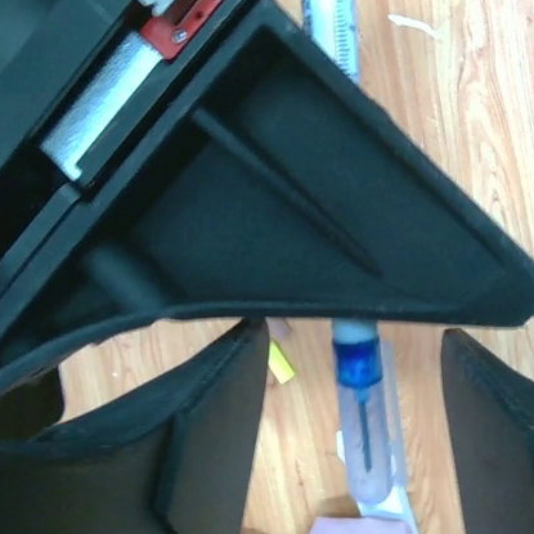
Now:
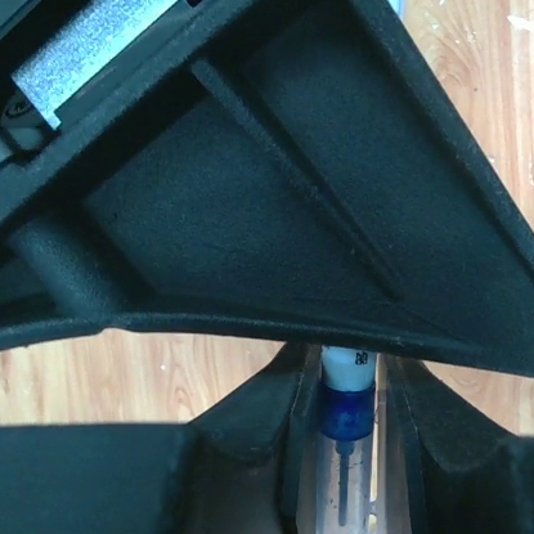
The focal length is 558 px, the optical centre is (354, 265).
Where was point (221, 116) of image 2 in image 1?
moved
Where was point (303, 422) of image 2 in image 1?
on the gripper
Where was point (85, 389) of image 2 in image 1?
hidden
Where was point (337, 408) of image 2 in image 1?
moved
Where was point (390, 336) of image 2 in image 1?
moved
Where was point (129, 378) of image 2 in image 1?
[84, 389]
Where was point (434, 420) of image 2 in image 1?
on the gripper
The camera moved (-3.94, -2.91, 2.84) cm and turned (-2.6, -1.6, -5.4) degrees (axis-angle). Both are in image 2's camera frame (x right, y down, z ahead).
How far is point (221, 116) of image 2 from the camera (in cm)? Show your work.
Same point in image 1: it moved, so can't triangulate
Depth ≈ 8.8 cm
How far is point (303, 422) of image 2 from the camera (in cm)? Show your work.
Same point in image 1: it moves with the camera, so can't triangulate
Depth ≈ 8.3 cm
